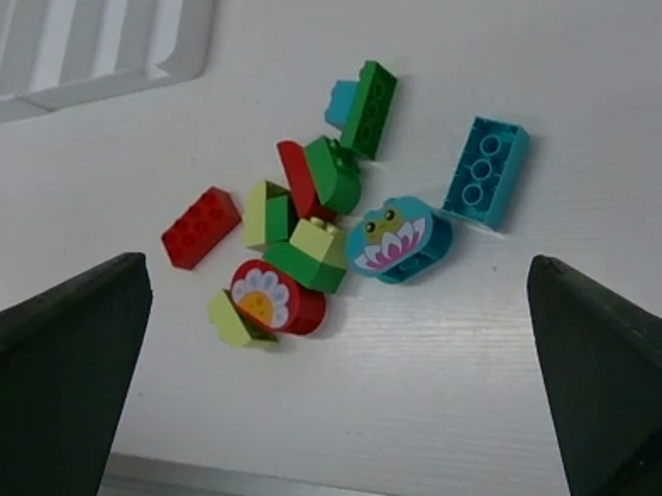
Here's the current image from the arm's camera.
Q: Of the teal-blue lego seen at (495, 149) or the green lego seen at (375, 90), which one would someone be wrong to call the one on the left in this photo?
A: The teal-blue lego.
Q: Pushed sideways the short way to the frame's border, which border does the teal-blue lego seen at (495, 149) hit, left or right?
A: Right.
